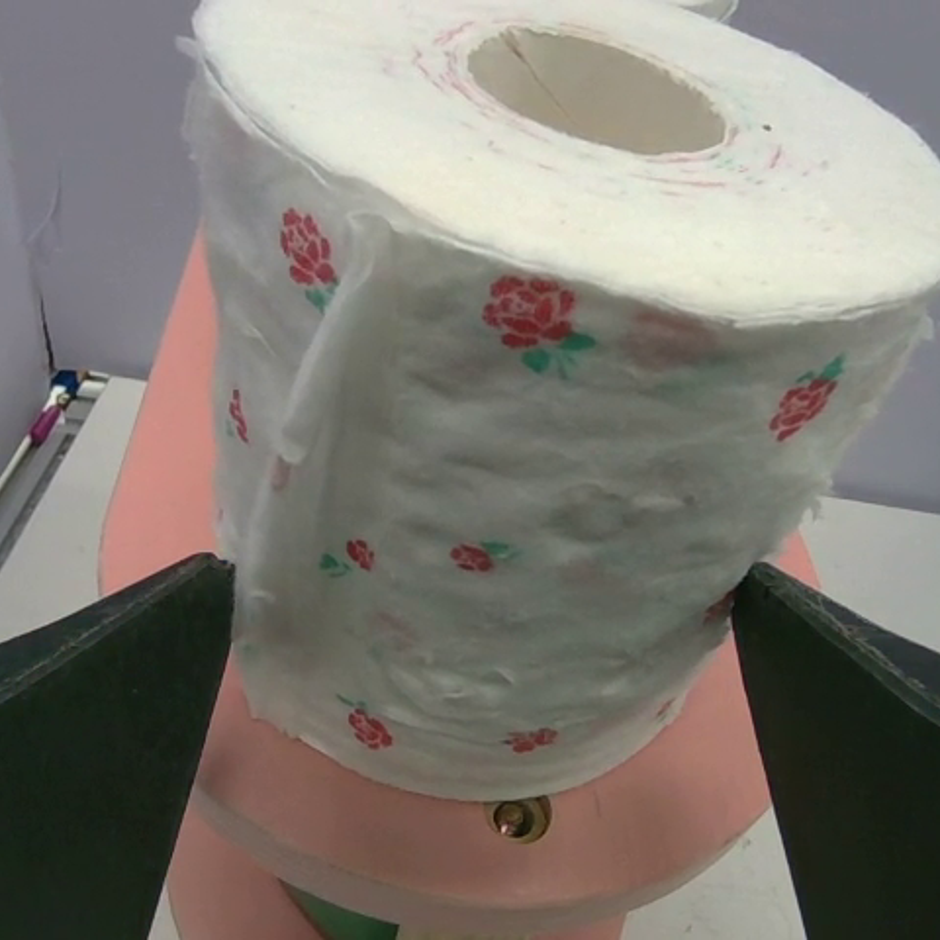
<question>How far from the tips of my gripper is the roll seen at column 590, row 243 in centimeters? Reply in plain English.</question>
<answer>It's 8 centimeters.</answer>
